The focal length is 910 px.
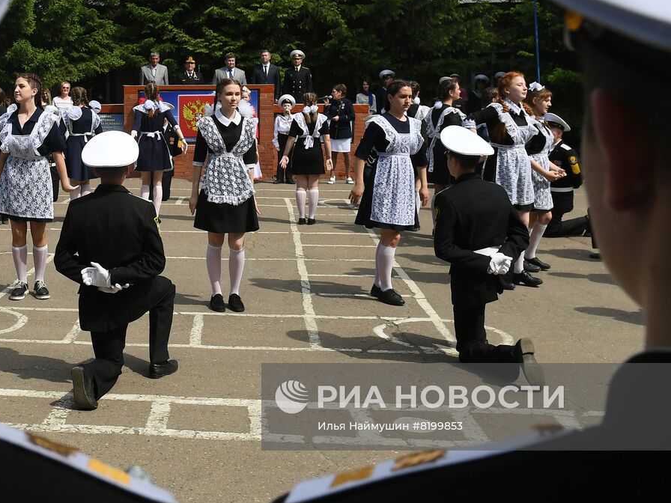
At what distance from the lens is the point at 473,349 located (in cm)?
685

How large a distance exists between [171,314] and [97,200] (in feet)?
3.37

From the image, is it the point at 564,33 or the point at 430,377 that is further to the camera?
the point at 430,377

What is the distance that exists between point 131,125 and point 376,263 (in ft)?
27.7

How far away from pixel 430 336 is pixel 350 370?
137cm

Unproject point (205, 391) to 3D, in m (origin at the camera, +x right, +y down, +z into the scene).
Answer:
(-0.89, 0.96, 6.17)

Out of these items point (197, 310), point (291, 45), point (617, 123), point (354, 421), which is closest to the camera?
point (617, 123)

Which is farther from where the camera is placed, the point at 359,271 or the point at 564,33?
the point at 359,271

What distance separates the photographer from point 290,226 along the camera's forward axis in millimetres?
13891

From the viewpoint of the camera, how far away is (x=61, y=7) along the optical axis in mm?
26324

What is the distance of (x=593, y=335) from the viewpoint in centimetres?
815

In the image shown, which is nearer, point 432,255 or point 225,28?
point 432,255

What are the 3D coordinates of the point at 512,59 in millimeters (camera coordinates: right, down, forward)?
(5652, -6158, 29466)

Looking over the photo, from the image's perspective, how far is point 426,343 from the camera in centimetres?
767

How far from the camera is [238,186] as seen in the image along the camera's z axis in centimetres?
838

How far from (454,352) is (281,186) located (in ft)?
40.5

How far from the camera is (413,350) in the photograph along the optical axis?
7434 mm

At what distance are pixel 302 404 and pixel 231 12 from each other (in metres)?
24.0

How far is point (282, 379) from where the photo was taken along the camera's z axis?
6456 millimetres

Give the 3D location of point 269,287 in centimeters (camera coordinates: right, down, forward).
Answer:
(-70, 39, 958)

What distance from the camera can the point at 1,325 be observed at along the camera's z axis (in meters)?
7.68

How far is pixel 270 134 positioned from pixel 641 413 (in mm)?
19469

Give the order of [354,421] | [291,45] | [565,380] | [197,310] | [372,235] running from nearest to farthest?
1. [354,421]
2. [565,380]
3. [197,310]
4. [372,235]
5. [291,45]
